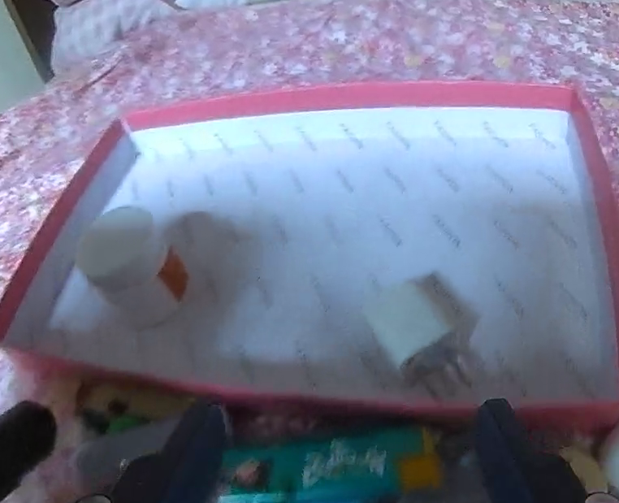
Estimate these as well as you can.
the surface at (94, 2) range from camera ... 25 in.
the teal packet at (323, 466) distance to camera ... 6 in.
the surface at (273, 435) observed depth ... 6 in.
measured depth of the surface at (296, 54) ... 15 in.
the surface at (587, 198)/the surface at (239, 185) farther from lens ... The surface at (239, 185).
depth to the surface at (196, 199) ... 11 in.
depth reading for the surface at (289, 8) ... 18 in.
